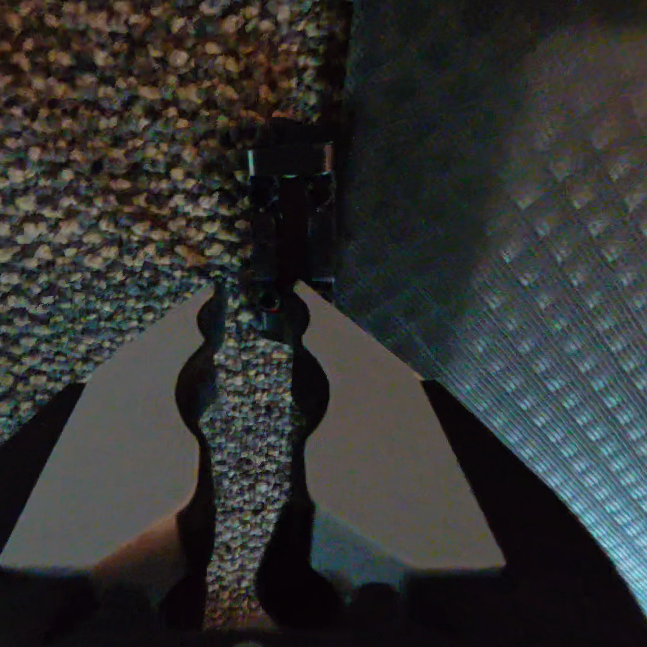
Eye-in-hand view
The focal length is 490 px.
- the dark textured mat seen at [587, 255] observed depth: 15.5 centimetres.
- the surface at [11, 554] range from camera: 5.8 centimetres.
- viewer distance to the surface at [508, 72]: 13.0 centimetres.
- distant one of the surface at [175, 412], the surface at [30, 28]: The surface at [30, 28].
